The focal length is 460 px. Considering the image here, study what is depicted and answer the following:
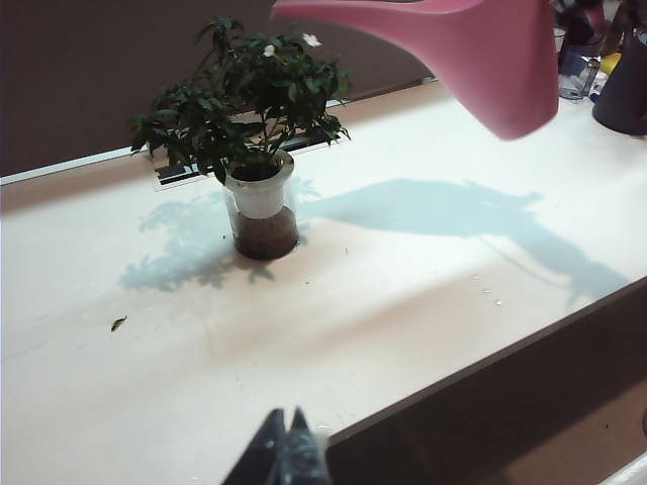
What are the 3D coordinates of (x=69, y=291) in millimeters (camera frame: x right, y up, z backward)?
(-374, -68, -657)

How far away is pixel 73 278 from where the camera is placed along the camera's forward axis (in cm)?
67.7

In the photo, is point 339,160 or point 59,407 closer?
point 59,407

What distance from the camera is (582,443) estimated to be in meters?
1.16

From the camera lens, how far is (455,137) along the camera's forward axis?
972 millimetres

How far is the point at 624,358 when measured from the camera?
52.59 inches

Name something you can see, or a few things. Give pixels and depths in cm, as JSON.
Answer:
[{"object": "tabletop", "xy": [404, 304], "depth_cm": 63.1}, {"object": "can", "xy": [475, 52], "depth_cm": 51.6}, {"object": "plant", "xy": [244, 132], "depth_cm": 52.3}]

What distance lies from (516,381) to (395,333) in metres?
0.86

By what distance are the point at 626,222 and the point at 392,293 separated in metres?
0.42

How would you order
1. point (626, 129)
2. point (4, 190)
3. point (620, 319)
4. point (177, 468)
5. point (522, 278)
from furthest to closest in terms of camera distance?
1. point (620, 319)
2. point (626, 129)
3. point (4, 190)
4. point (522, 278)
5. point (177, 468)

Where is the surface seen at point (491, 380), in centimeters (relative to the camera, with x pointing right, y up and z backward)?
(44.7, -38.3, -129.0)

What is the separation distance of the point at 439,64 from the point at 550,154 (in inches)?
19.36

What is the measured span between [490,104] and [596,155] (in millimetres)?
464

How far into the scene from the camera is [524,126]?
61.3cm

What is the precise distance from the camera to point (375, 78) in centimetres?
109.1

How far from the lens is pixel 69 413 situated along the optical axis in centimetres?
51.8

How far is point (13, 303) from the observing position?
0.64m

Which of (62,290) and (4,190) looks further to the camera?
(4,190)
